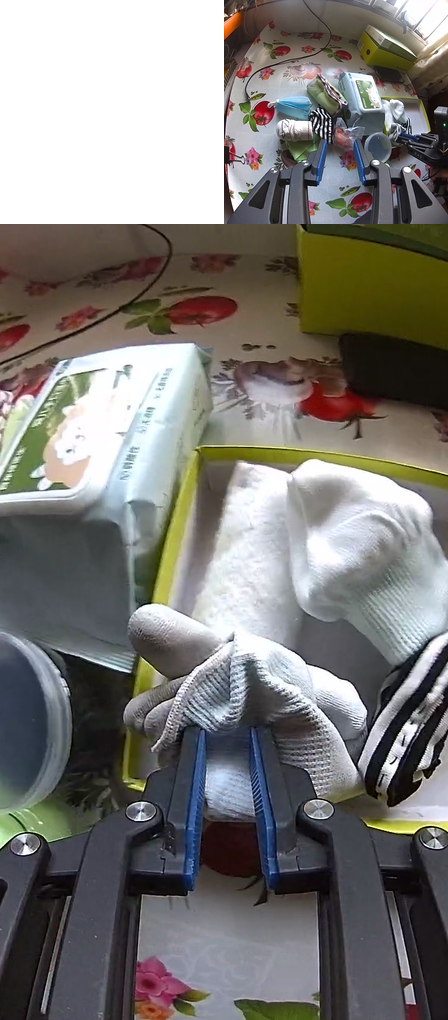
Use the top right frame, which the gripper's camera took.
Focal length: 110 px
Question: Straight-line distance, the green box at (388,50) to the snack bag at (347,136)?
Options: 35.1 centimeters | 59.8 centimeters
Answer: 35.1 centimeters

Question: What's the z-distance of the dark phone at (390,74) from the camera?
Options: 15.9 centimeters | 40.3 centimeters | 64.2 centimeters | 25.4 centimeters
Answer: 40.3 centimeters

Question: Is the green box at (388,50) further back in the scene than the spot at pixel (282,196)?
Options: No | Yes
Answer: Yes

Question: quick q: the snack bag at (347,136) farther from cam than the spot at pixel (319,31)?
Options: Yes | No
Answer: No

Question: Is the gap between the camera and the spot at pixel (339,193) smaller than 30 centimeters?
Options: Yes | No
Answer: Yes

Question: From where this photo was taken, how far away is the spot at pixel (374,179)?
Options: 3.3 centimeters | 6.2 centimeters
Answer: 6.2 centimeters

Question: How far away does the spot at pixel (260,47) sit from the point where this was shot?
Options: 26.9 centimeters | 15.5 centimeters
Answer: 26.9 centimeters

